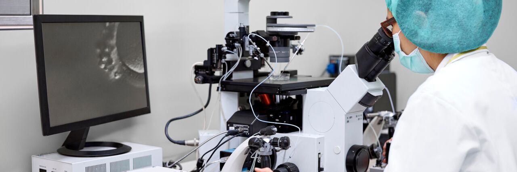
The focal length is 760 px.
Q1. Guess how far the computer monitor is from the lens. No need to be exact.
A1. Close to 2.0 metres.

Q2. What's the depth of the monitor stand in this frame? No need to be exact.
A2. About 2.0 metres.

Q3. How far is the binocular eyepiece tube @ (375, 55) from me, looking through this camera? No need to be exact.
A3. 1.8 metres or so.

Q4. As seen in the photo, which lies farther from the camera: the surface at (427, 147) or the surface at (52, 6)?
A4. The surface at (52, 6).

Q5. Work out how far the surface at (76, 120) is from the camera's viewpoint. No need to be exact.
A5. Looks like 1.9 metres.

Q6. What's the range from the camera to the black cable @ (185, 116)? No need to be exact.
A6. Around 2.2 metres.

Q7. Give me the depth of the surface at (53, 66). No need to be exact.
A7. Estimated at 1.9 metres.

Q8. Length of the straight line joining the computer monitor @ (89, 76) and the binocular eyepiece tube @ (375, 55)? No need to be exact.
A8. About 0.7 metres apart.

